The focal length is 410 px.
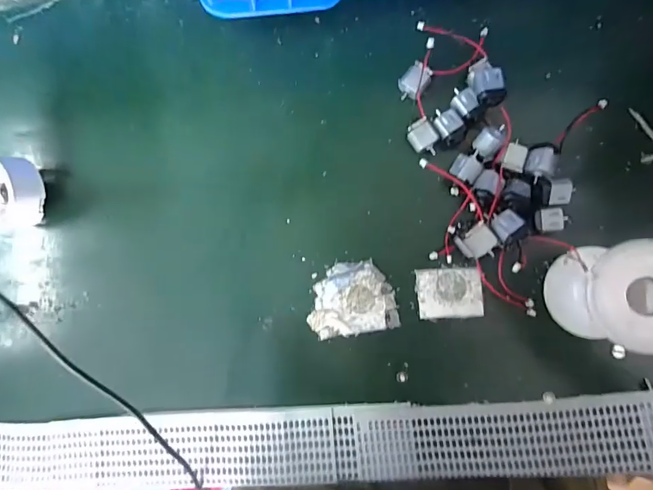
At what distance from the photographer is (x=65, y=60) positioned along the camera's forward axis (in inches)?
13.90

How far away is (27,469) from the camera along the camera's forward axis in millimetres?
340

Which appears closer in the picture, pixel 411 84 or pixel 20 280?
pixel 411 84

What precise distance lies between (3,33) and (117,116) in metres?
0.130

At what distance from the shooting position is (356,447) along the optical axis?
306 mm

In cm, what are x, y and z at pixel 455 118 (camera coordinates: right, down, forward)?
(9.3, -9.2, 29.9)

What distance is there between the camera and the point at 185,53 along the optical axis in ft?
1.118

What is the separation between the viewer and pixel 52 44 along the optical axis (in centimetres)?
35.6

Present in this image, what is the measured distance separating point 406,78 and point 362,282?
0.155m

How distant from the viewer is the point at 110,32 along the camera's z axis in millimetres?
346

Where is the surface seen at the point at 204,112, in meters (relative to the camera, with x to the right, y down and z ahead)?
(-0.101, -0.110, 0.341)

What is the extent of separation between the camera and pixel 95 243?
13.93 inches

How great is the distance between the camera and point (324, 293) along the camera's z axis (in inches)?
12.51

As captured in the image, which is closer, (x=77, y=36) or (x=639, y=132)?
(x=639, y=132)

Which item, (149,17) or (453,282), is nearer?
(453,282)

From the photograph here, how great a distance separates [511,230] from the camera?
0.886 ft

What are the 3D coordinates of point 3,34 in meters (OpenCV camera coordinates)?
(-0.283, -0.185, 0.361)

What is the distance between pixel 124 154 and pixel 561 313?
14.30 inches

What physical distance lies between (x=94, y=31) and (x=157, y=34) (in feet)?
0.184

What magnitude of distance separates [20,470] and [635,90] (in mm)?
557
